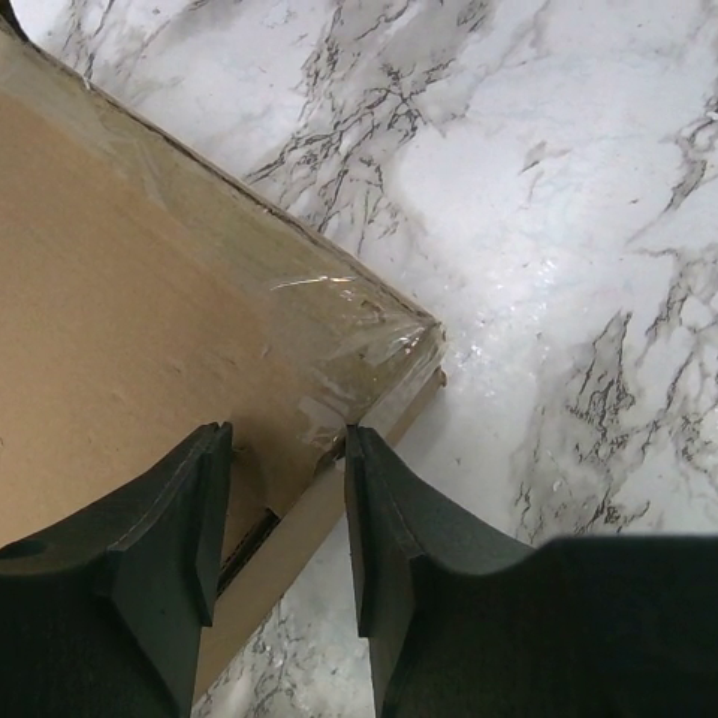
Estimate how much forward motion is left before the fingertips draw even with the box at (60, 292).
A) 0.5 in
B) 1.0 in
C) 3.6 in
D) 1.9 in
D)
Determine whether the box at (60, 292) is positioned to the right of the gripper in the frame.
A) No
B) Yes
A)
